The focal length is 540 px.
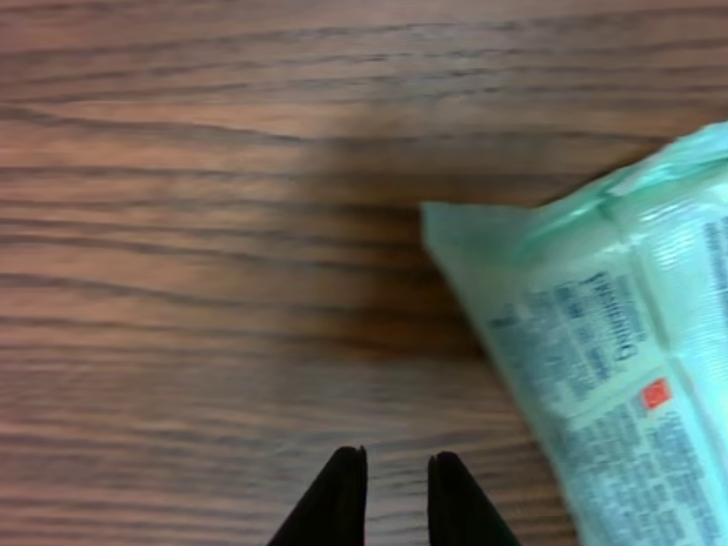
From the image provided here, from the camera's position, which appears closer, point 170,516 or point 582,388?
point 582,388

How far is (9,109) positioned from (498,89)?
10.1 centimetres

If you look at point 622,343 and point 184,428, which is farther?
point 184,428

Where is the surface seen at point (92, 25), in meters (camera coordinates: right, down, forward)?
(-0.054, -0.050, 0.112)

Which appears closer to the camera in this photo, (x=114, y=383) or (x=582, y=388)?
(x=582, y=388)

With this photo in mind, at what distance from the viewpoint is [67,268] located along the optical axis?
0.121m

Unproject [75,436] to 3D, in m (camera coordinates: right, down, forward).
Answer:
(-0.066, 0.038, 0.128)

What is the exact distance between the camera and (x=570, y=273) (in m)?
0.092

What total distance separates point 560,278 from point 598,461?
3.7 cm

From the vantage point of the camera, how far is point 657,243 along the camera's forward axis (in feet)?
0.286

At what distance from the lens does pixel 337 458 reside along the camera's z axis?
8.7 centimetres

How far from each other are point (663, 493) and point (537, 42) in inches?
3.60

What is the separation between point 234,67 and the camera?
0.112 m

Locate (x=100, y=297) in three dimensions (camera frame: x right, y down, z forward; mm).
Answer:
(-57, 5, 122)

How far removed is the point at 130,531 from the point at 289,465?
0.043m

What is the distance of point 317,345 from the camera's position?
0.397ft

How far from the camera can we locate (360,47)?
10.9 centimetres

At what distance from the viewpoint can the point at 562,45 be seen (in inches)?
4.20

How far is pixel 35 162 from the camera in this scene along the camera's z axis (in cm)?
11.8

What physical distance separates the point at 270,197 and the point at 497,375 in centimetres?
6.3

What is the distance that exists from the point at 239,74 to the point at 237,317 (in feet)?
0.167
